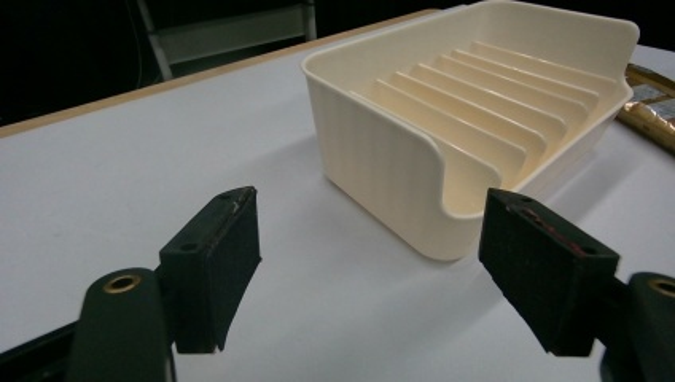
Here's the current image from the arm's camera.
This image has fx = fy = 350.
Relative to the camera, the surface at (497,237) sits at a depth of 9.3 centimetres.
Between the surface at (467,228) and the surface at (23,21), the nearer to the camera turns out to be the surface at (467,228).
Along the camera's viewing axis, the surface at (432,69) is 28.3 centimetres out.
The nearer to the camera, of the surface at (656,80) and the surface at (206,312), is the surface at (206,312).
